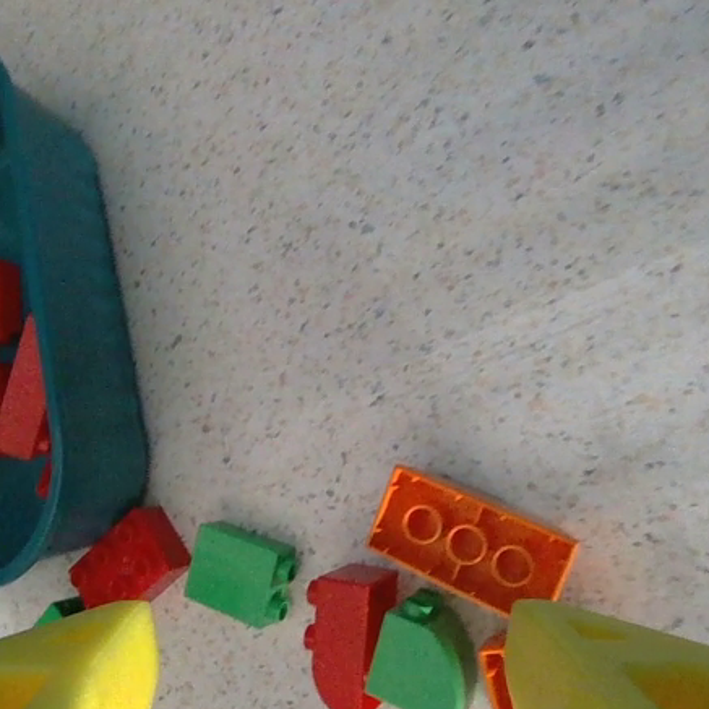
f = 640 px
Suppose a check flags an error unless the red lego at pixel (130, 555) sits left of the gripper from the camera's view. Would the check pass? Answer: yes
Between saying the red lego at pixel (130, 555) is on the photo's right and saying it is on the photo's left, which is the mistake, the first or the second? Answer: the first
